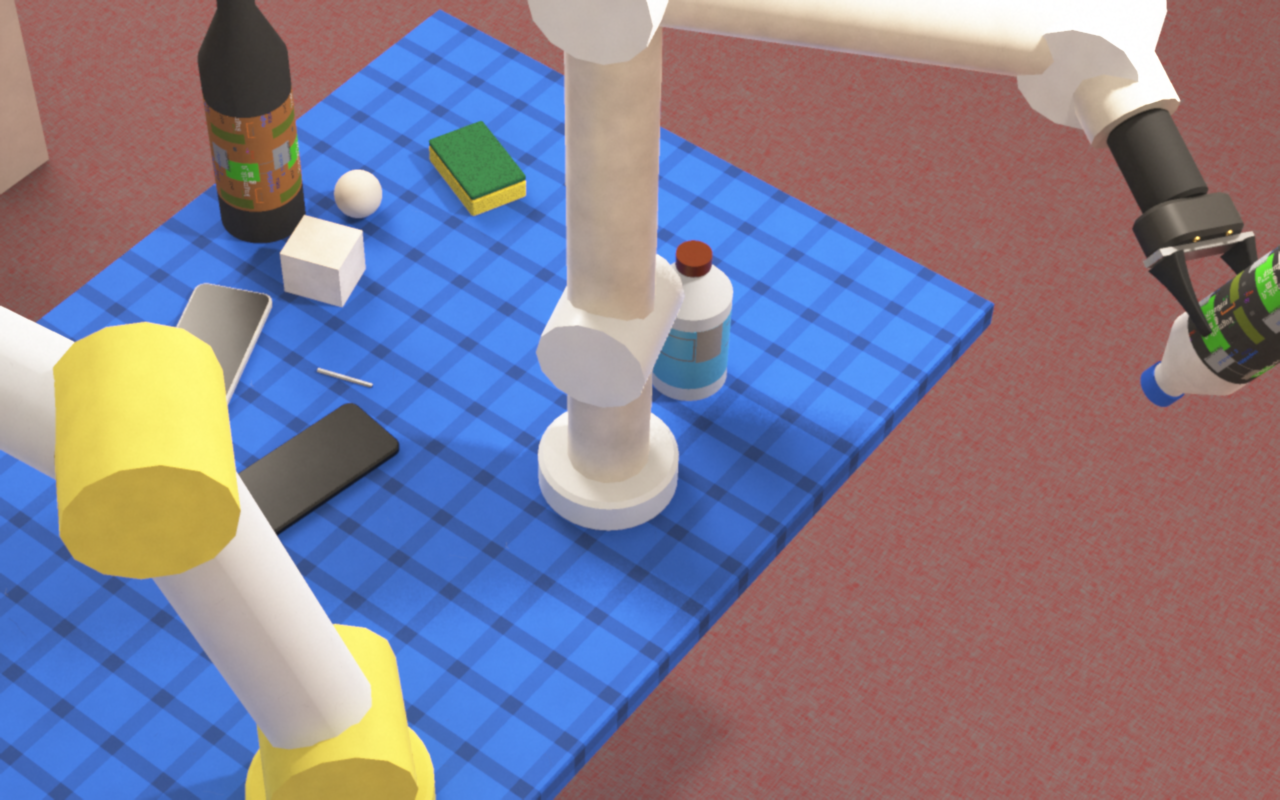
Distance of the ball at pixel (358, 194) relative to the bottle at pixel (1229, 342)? 85 centimetres
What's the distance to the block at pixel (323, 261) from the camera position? 207 centimetres
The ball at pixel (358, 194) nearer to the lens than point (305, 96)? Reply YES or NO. YES
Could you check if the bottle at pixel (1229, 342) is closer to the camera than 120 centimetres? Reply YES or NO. NO
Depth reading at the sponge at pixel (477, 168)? 218 centimetres
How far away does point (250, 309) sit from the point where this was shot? 209 centimetres
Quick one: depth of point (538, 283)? 213 centimetres
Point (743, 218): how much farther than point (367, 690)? 52 centimetres
